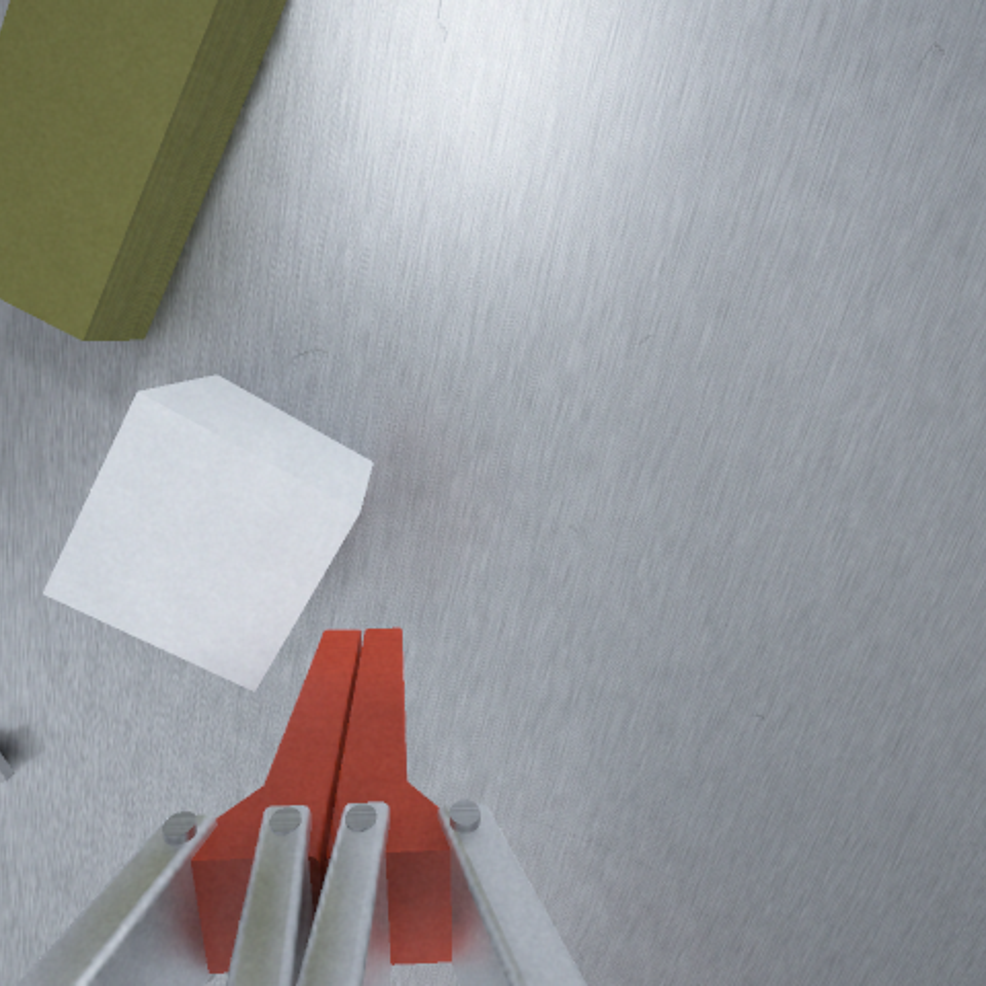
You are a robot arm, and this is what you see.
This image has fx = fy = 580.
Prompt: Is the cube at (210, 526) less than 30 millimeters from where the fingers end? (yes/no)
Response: no

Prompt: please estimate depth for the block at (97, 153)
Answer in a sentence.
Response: Along the camera's viewing axis, the block at (97, 153) is 129 millimeters out.

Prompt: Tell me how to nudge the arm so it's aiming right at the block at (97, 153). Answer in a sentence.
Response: Pointing the fingers straight at the block at (97, 153) calls for a shift of 57 millimeters to the left and 120 millimeters up.

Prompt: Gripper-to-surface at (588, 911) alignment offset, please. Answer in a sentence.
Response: The planar move that aligns the end effector with the surface at (588, 911) is 83 millimeters to the right and 149 millimeters down.

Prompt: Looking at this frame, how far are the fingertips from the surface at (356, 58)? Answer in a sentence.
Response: The straight-line distance between the gripper tips and the surface at (356, 58) is 161 millimeters.

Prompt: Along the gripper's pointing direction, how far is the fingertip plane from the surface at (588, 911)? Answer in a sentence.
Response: Measured along the approach axis, the fingertips are short of the surface at (588, 911) by 53 millimeters.

